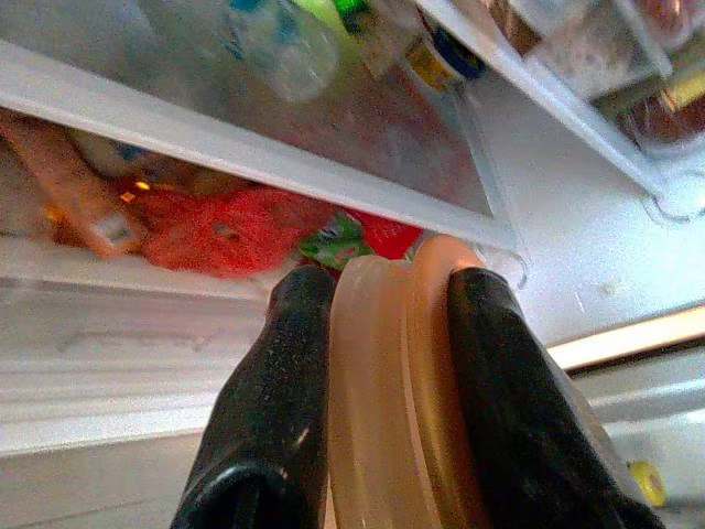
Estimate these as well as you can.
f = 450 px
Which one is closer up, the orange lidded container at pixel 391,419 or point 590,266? the orange lidded container at pixel 391,419
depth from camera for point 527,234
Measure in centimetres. 47.6 cm
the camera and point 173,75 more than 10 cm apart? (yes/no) yes
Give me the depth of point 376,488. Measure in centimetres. 6.7 cm
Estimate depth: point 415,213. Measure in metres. 0.379 m
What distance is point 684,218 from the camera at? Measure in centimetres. 38.4 cm
